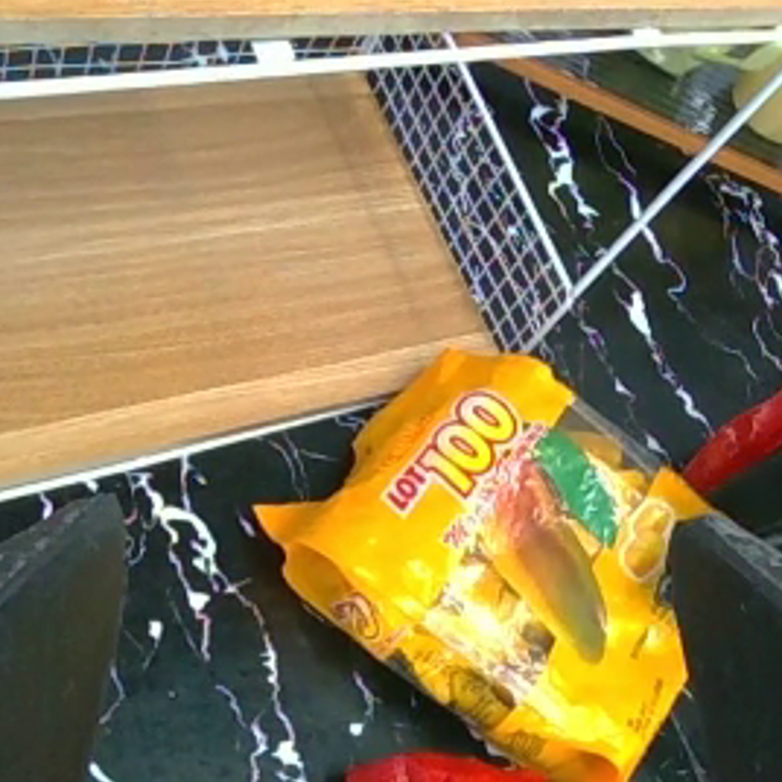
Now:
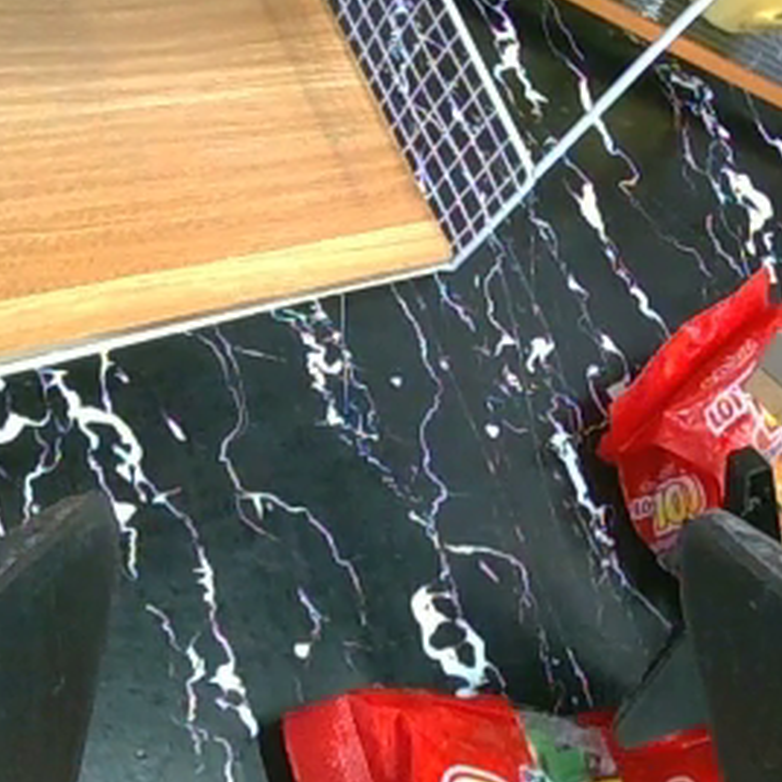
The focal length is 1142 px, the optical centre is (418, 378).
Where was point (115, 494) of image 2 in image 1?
[192, 585]
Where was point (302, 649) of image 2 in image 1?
[356, 728]
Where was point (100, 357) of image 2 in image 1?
[181, 461]
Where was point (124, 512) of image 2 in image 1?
[198, 600]
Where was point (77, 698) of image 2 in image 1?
on the gripper
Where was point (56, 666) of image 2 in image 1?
on the gripper
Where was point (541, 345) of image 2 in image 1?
hidden
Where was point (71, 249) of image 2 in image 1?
[158, 365]
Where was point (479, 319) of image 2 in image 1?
hidden
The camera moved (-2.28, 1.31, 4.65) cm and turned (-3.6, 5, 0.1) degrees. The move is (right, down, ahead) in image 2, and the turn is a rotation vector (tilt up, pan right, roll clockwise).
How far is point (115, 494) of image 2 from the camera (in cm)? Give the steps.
Match in image 1: (192, 585)
Lens distortion: small
Corrected for the turn = (192, 585) rotated by (3.6, -5, -0.1) degrees = (89, 516)
Disparity in x = 89 - 115 = -26 px
Pixels from centre = 89 - 418 = -329 px
Depth = (focal length * move right - pixels from centre * move ahead) / disparity = (1142 * (-2.28) - (-329) * 4.65) / (-26) = (-2603.76 - (-1529.85)) / (-26) = -1073.91 / (-26) = 41.3 cm
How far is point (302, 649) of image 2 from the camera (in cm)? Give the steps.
Match in image 1: (356, 728)
Lens distortion: small
Corrected for the turn = (356, 728) rotated by (3.6, -5, -0.1) degrees = (258, 654)
Disparity in x = 258 - 302 = -44 px
Pixels from centre = 258 - 418 = -160 px
Depth = (focal length * move right - pixels from centre * move ahead) / disparity = (1142 * (-2.28) - (-160) * 4.65) / (-44) = (-2603.76 - (-744)) / (-44) = -1859.76 / (-44) = 42.3 cm
